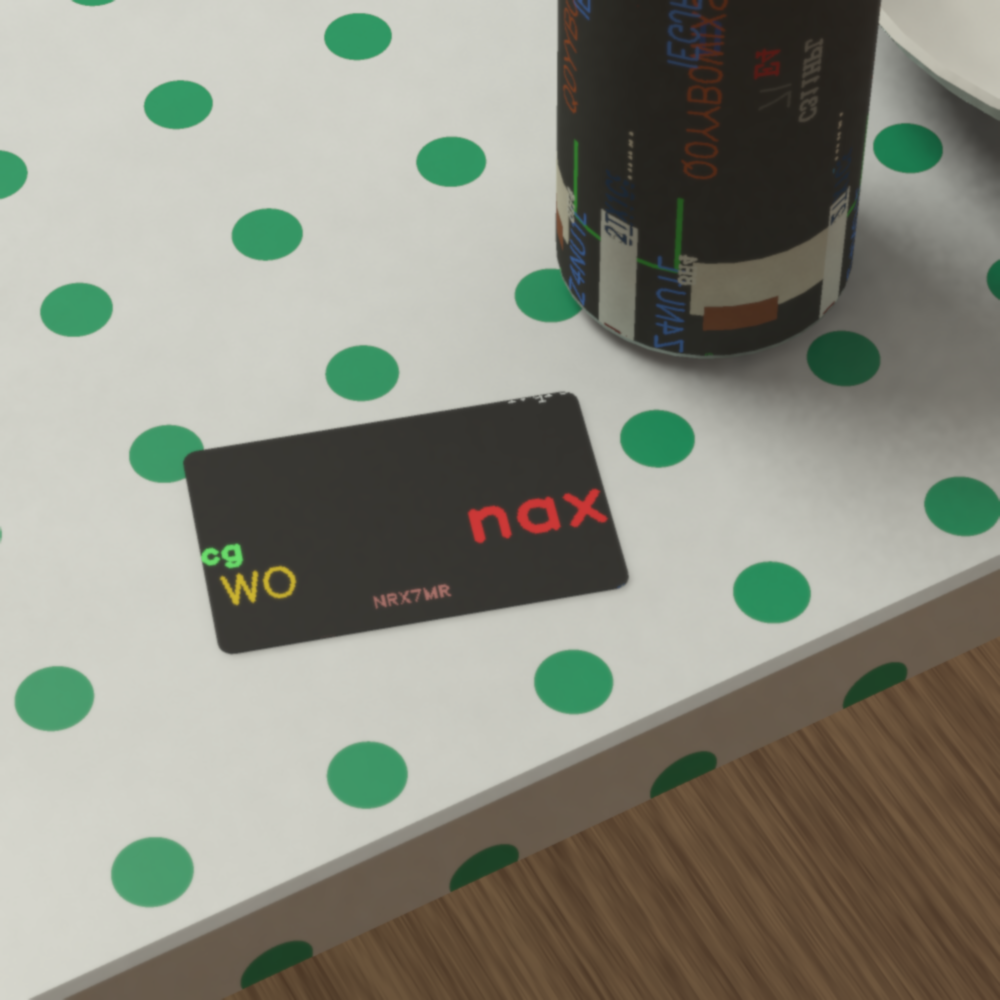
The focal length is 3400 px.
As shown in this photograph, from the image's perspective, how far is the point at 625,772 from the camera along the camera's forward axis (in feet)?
2.262

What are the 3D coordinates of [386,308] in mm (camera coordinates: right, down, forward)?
(-25, -42, 750)

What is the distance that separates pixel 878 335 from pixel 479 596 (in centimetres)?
11.3

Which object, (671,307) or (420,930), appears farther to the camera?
(420,930)

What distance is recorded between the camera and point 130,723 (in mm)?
681

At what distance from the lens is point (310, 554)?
0.706m

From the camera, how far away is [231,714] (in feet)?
2.239

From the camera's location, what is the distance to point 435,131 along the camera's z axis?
0.784 meters

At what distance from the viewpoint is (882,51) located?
799mm

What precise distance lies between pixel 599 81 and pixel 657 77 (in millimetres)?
17

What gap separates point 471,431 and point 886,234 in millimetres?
109

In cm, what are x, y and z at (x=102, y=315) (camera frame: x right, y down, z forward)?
(-8.8, -4.1, 74.9)

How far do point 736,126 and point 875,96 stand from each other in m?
0.119

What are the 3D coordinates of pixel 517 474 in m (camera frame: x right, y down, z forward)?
(0.004, -0.005, 0.719)

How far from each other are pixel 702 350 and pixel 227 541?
0.111m

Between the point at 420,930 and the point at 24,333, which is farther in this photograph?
the point at 420,930

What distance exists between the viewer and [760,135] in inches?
26.87

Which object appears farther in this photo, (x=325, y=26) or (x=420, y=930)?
(x=420, y=930)

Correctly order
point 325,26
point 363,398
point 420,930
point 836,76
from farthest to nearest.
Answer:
point 420,930
point 325,26
point 363,398
point 836,76

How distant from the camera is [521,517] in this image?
0.712 metres

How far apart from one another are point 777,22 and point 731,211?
0.172 ft

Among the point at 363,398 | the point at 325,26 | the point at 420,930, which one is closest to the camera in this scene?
the point at 363,398

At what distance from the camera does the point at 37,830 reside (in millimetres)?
666
